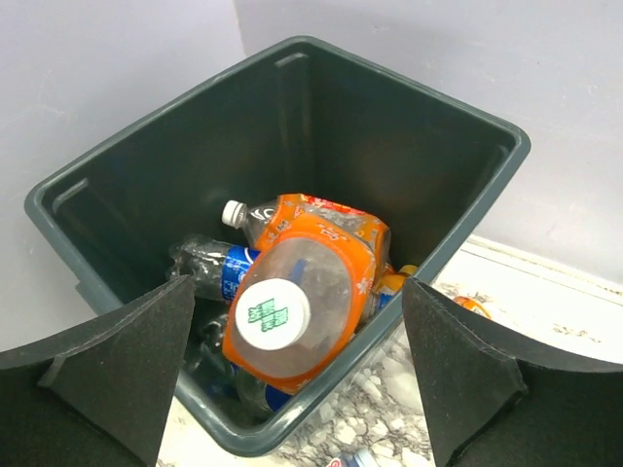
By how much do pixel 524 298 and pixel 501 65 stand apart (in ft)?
1.151

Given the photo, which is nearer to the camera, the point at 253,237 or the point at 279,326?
the point at 279,326

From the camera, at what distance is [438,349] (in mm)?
104

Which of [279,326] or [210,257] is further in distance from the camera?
[210,257]

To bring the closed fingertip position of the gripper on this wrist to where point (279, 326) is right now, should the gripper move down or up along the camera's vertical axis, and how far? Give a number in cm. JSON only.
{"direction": "down", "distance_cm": 1.8}

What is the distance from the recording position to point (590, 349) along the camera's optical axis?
21.37 inches

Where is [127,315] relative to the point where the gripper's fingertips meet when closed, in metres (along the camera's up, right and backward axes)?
(-0.002, -0.044, 0.046)

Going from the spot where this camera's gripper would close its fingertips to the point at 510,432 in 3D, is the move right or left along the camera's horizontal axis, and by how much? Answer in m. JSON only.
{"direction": "right", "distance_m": 0.042}

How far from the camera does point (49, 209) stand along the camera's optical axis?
28.4 centimetres

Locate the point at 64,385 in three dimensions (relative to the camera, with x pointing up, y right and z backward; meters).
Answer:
(-0.028, -0.048, -0.072)

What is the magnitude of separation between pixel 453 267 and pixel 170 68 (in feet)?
1.663

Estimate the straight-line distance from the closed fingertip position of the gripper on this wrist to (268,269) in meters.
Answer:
0.057

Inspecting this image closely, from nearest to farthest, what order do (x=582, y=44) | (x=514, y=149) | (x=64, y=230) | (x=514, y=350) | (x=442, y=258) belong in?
(x=514, y=350)
(x=442, y=258)
(x=64, y=230)
(x=514, y=149)
(x=582, y=44)

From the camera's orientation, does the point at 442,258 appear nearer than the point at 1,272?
Yes

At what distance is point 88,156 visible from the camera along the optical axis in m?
0.308

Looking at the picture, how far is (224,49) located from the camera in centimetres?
53.3

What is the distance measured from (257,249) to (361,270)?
229mm

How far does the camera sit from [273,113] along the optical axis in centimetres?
43.4

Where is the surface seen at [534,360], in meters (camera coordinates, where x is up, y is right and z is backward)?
(-0.022, 0.040, -0.069)

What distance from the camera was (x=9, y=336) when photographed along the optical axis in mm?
380

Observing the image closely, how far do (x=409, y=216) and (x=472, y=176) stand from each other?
10.6cm

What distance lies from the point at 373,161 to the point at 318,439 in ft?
1.172

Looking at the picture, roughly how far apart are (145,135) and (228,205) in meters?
0.137

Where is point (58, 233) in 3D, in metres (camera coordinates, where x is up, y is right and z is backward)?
(0.003, -0.178, -0.263)

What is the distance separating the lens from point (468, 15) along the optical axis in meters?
0.415

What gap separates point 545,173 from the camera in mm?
520

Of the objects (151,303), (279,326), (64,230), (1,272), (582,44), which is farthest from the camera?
(582,44)
